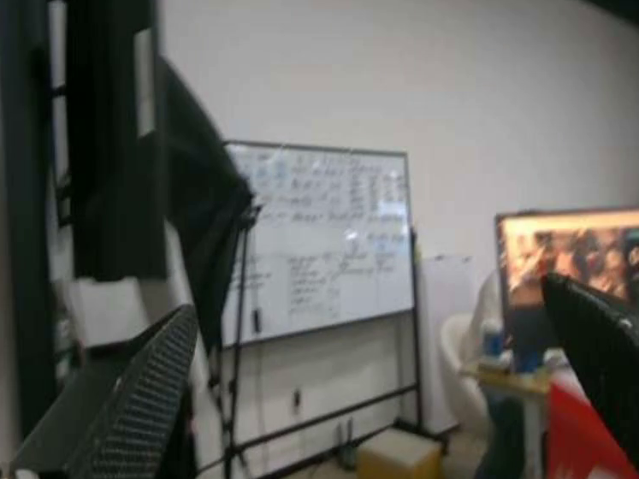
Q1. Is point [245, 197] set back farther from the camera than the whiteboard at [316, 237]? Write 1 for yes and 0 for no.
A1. 0

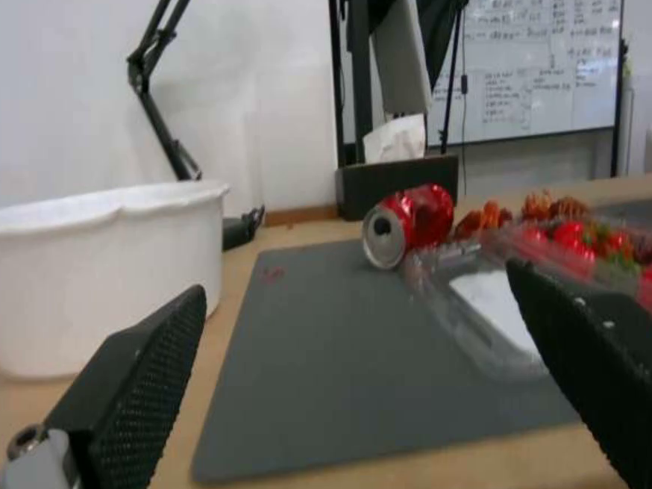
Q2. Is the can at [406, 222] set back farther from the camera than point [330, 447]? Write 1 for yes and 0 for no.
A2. 1

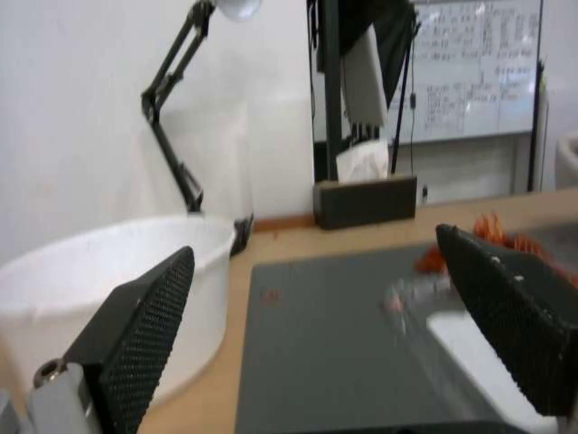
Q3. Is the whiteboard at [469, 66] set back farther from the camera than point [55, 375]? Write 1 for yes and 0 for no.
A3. 1

